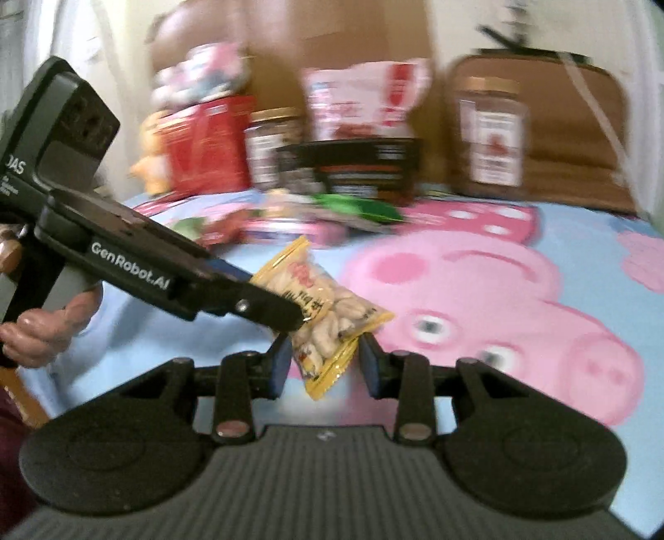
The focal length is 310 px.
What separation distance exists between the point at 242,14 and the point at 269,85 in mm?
216

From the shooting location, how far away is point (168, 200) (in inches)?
24.92

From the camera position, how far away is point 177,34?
0.610 m

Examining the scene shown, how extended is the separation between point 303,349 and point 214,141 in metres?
0.551

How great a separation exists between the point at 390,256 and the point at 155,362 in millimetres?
192

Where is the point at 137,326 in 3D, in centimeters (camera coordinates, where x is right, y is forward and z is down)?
(-14.2, 20.3, 4.6)

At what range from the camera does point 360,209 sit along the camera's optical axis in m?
0.295

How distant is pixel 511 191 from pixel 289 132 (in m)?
0.387

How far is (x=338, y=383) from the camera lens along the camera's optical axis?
0.434ft

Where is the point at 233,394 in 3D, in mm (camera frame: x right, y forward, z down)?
(-22, 70, 32)

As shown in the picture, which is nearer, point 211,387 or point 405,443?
point 405,443

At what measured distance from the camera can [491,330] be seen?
0.154 m

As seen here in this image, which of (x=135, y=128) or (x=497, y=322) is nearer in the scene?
(x=497, y=322)

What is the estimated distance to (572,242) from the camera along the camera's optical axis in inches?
9.12

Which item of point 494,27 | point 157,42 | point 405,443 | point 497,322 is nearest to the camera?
point 405,443

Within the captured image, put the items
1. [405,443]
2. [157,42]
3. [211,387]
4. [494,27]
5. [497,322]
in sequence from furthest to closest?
[157,42], [494,27], [497,322], [211,387], [405,443]

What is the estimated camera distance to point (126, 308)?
0.741 ft

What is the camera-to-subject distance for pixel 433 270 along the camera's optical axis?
0.222 m

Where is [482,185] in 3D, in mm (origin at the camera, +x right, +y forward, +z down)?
(215, 369, -108)

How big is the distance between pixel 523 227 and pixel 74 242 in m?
0.359

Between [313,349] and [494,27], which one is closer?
[313,349]

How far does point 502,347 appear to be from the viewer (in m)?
0.142

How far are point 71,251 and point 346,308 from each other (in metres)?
0.125
